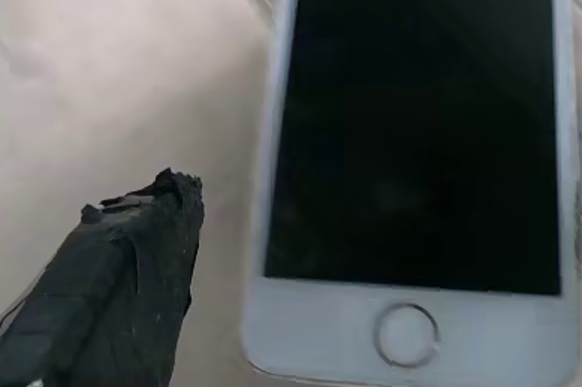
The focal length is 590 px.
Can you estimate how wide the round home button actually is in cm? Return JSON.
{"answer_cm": 1.1}
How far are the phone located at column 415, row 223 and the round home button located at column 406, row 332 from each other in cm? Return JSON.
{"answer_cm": 1.8}
